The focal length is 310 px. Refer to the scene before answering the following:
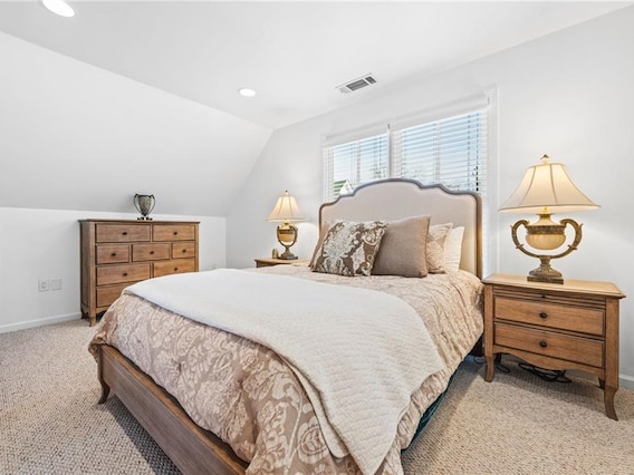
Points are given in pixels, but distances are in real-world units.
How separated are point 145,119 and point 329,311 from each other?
3003mm

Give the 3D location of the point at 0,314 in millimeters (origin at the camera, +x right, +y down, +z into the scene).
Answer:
(-3047, 747, 2871)

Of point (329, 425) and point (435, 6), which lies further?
point (435, 6)

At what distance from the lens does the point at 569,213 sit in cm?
219

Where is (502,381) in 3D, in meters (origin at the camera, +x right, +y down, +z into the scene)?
(1.21, 0.95, 2.07)

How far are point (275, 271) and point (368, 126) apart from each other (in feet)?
6.00

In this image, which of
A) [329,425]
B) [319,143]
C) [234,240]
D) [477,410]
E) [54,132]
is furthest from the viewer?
[234,240]

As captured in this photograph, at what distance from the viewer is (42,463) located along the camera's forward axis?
1.29 metres

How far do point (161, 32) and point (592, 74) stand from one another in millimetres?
2902

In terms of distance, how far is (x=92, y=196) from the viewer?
3376 millimetres

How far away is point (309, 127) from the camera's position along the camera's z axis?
373 cm

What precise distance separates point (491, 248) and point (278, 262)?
202 centimetres

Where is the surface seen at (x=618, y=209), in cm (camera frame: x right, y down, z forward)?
(191, -18, 203)

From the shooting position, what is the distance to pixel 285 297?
136 centimetres

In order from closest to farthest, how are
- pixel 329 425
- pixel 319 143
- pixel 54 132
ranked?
pixel 329 425, pixel 54 132, pixel 319 143

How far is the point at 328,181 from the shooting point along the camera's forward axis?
3.57 m

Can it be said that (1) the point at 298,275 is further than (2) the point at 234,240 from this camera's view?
No

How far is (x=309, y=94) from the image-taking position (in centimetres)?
307

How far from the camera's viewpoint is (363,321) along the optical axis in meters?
1.12

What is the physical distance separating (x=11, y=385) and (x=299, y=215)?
2.72 metres

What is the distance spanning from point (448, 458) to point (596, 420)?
917mm

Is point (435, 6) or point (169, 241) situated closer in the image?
point (435, 6)

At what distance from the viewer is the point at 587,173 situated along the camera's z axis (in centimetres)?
213
